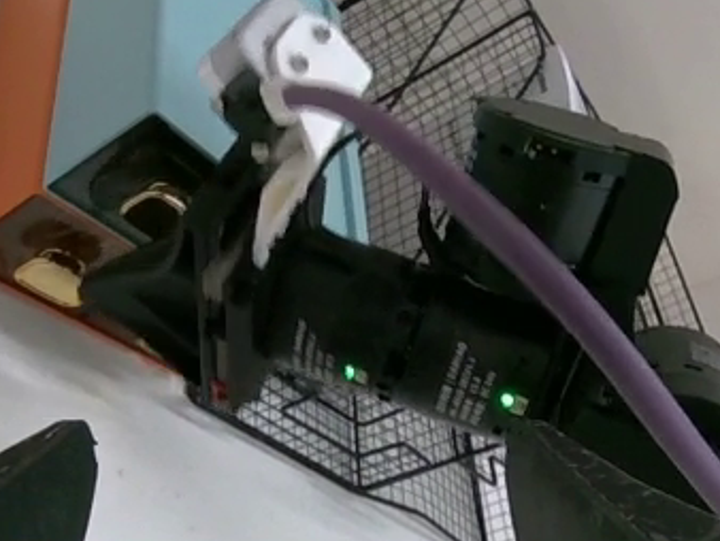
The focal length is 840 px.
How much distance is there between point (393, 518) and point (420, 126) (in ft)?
1.033

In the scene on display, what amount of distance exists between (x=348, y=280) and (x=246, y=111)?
72 millimetres

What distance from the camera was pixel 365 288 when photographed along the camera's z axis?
0.299m

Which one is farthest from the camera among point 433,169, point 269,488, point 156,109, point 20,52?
point 269,488

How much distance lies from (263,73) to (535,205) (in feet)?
0.311

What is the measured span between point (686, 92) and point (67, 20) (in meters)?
0.616

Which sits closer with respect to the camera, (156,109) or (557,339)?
(557,339)

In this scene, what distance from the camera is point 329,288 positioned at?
30.1cm

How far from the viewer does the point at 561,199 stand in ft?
0.885

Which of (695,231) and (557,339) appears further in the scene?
(695,231)

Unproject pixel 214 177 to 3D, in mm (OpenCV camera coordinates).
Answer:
(-53, -33, 304)

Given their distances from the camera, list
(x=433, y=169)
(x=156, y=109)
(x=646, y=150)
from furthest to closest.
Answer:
(x=156, y=109) > (x=646, y=150) > (x=433, y=169)

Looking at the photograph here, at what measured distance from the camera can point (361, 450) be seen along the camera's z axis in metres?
0.657

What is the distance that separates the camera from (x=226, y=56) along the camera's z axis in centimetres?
25.7

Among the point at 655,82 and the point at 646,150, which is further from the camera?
the point at 655,82

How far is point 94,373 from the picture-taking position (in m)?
0.448

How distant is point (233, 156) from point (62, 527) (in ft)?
0.658

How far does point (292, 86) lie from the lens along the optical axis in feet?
0.829

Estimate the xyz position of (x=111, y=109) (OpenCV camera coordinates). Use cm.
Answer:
(-10.6, -6.8, 35.6)

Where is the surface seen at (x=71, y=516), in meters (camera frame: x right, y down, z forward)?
(-0.047, 0.040, 0.130)

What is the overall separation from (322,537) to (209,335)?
0.298 meters

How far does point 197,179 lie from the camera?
1.207ft

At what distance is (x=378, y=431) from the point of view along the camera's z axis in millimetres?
687
